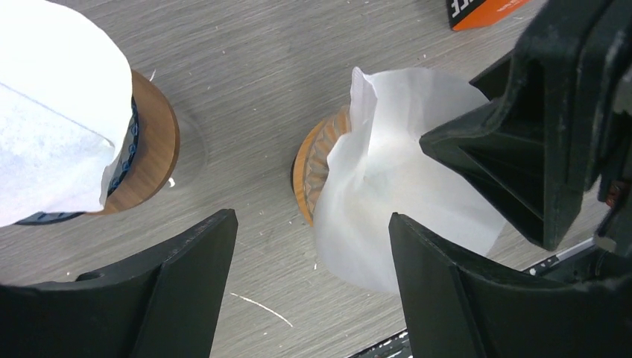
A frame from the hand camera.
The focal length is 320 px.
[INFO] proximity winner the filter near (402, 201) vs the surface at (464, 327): the surface at (464, 327)
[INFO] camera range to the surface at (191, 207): 34.9 cm
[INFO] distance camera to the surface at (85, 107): 13.1 cm
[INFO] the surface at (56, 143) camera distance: 12.8 cm
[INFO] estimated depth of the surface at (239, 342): 35.9 cm
